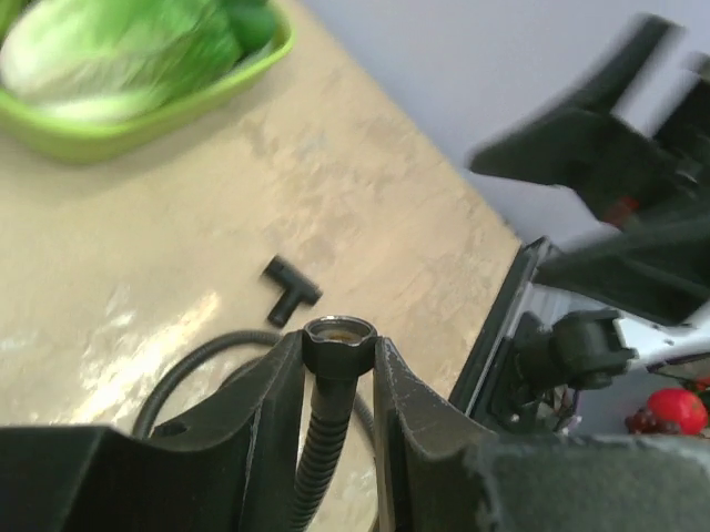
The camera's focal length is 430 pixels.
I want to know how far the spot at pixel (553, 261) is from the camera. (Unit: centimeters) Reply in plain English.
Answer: The range from the camera to the spot at pixel (553, 261) is 19.5 cm.
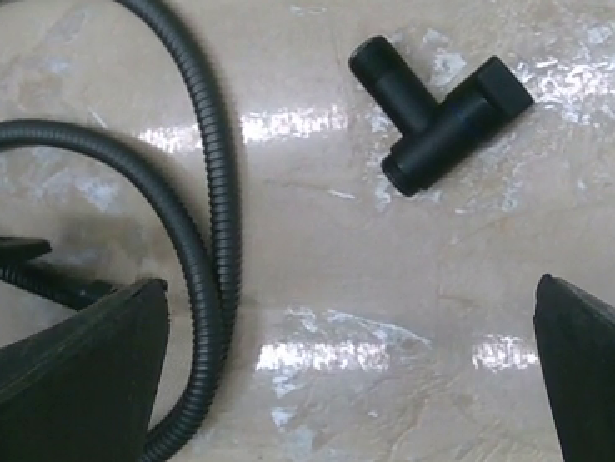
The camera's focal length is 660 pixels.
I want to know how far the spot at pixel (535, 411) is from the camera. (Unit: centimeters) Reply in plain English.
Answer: The range from the camera to the spot at pixel (535, 411) is 27.4 cm.
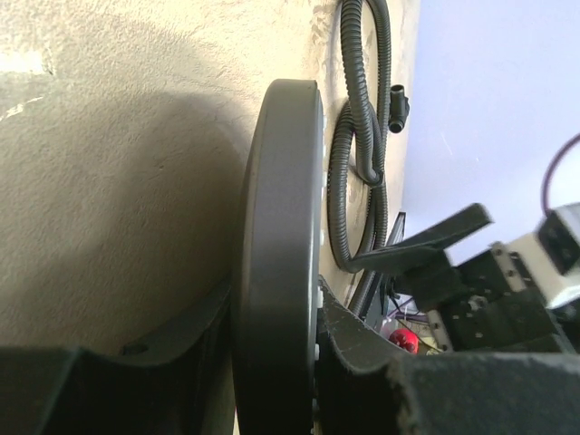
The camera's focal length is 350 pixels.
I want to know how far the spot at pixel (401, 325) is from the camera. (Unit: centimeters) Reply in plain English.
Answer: The range from the camera to the spot at pixel (401, 325) is 105.0 cm.
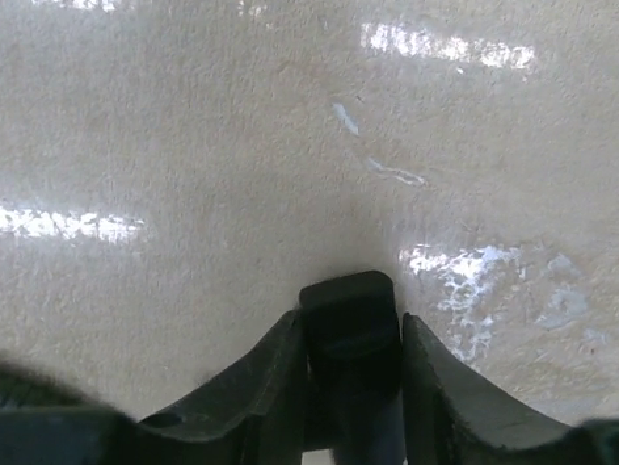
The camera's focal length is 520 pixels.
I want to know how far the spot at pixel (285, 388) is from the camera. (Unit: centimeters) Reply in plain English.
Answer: The range from the camera to the spot at pixel (285, 388) is 9.0 cm.
